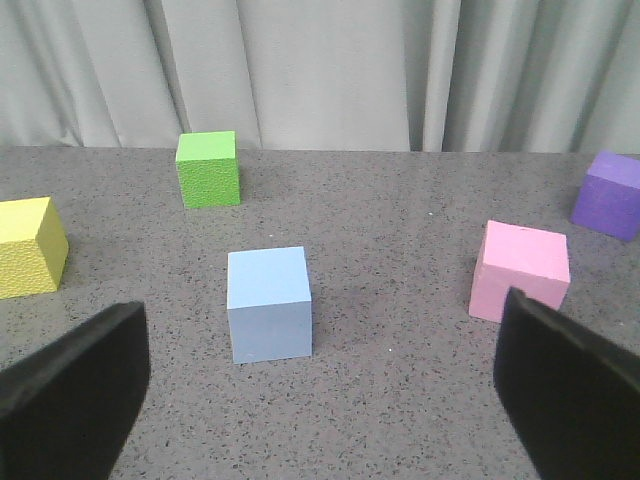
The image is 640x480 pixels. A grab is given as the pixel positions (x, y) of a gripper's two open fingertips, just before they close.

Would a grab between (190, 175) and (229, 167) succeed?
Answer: No

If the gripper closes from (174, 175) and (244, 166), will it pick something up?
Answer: Yes

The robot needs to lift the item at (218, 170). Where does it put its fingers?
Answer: [[172, 172], [247, 167]]

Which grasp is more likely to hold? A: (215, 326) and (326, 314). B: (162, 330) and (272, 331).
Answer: A

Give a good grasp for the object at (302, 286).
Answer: [[217, 308], [321, 299]]

